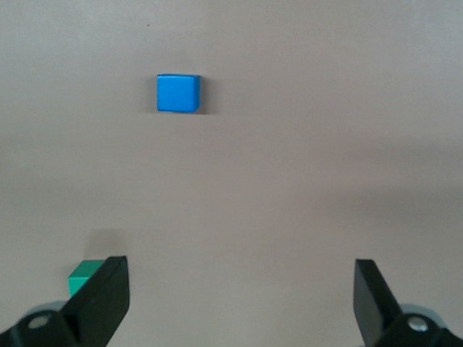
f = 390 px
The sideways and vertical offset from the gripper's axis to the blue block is 10.9cm left and 6.6cm up.
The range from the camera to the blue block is 51.4cm.
